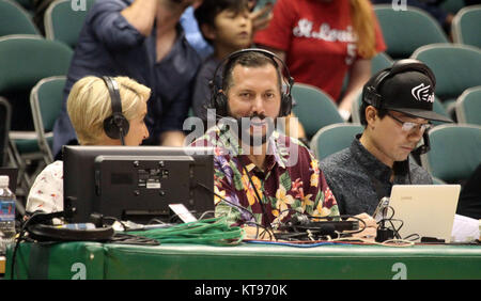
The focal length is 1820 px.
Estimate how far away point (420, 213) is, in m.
5.446
